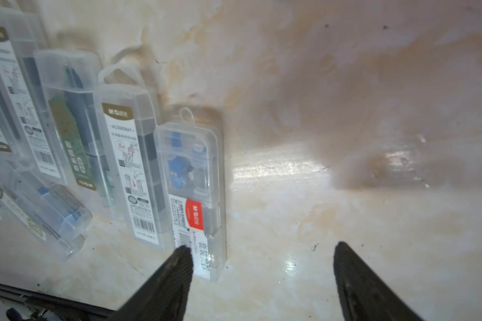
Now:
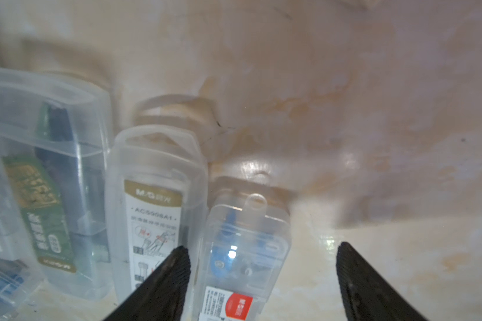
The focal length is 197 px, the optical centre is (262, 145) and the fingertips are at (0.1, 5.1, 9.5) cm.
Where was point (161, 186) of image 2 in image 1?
[120, 104]
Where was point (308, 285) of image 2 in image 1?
[260, 207]
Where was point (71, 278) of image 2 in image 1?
[95, 196]
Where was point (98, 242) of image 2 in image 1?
[103, 163]
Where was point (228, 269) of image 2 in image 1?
[178, 176]
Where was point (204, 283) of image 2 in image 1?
[167, 192]
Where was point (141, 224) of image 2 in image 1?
[118, 138]
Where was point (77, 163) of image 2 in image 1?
[82, 99]
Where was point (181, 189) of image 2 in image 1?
[130, 105]
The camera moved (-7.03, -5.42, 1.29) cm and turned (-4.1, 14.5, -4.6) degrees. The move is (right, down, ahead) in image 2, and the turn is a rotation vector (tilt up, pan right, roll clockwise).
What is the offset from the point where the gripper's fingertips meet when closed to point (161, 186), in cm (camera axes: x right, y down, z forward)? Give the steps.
In image 1: (120, 104)
Lens distortion: small
With the camera's turn undone = (120, 104) rotated by (4.1, -14.5, 4.6) degrees = (26, 59)
Disparity in x = 26 - 161 = -135 px
Pixels from centre = 26 - 262 = -236 px
Depth = (focal length · move right - pixels from centre · move ahead) / disparity = (197 · (-7.03) - (-236) · 1.29) / (-135) = (-1384.91 - (-304.44)) / (-135) = -1080.47 / (-135) = 8.0 cm
Right of the camera = (x - centre x) · depth / focal length = (161 - 262) · 8.0 / 197 = -4.1 cm
Down from the camera = (y - centre y) · depth / focal length = (186 - 145) · 8.0 / 197 = 1.7 cm
Offset = (right, down, depth) - fingertips = (-4.1, 1.7, 8.0) - (0.1, 5.1, 9.5) = (-4.2, -3.4, -1.5) cm
Is that point where the fingertips would close? no
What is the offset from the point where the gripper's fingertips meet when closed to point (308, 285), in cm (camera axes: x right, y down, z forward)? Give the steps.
In image 1: (260, 207)
Lens distortion: small
With the camera's turn undone = (260, 207) rotated by (4.1, -14.5, 4.6) degrees = (205, 191)
Disparity in x = 205 - 308 = -103 px
Pixels from centre = 205 - 262 = -57 px
Depth = (focal length · move right - pixels from centre · move ahead) / disparity = (197 · (-7.03) - (-57) · 1.29) / (-103) = (-1384.91 - (-73.53)) / (-103) = -1311.38 / (-103) = 12.7 cm
Right of the camera ≈ 2.9 cm
Down from the camera ≈ 8.5 cm
Offset = (right, down, depth) - fingertips = (2.9, 8.5, 12.7) - (0.1, 5.1, 9.5) = (2.8, 3.4, 3.2) cm
Is that point where the fingertips would close? no
